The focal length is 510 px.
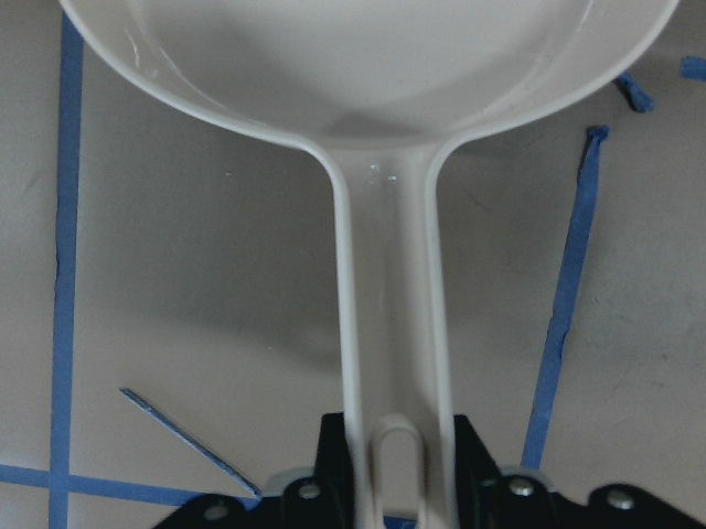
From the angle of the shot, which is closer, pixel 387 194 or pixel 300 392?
pixel 387 194

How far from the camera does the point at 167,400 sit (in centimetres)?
25.2

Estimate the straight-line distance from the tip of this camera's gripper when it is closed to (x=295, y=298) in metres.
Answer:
0.102

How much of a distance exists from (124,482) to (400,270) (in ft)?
0.650

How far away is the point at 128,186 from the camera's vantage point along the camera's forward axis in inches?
9.28

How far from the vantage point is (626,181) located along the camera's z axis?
23.2cm

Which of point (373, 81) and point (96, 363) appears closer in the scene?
point (373, 81)

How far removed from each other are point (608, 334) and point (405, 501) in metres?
0.175

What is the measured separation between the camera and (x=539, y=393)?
24.9 cm

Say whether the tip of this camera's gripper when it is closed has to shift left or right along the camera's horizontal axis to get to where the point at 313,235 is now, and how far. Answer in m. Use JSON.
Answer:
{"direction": "left", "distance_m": 0.032}

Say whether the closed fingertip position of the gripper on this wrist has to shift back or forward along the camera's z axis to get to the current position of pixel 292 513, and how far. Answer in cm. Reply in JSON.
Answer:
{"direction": "back", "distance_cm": 5.8}

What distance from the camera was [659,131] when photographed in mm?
229

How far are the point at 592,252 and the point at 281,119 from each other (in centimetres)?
15.3

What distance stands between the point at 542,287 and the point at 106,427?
22.4cm

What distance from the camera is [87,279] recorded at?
0.243m

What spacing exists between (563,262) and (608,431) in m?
0.088

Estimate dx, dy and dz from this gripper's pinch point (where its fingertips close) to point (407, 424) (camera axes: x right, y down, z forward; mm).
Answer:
(2, -12, -14)

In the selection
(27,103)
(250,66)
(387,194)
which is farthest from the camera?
(27,103)

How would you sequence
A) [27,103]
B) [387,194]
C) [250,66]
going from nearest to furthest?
[387,194] < [250,66] < [27,103]

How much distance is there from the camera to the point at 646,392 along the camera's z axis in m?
0.248

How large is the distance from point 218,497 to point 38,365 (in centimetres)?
19.2

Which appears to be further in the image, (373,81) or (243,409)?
(243,409)

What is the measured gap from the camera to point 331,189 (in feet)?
0.774

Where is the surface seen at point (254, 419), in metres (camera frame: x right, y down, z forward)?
(-0.050, 0.076, 0.253)

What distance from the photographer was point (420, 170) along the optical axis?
0.525 feet

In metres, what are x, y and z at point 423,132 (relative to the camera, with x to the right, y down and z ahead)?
(0.027, -0.055, 0.209)

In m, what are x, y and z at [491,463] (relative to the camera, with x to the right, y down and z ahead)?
(0.033, 0.048, 0.125)
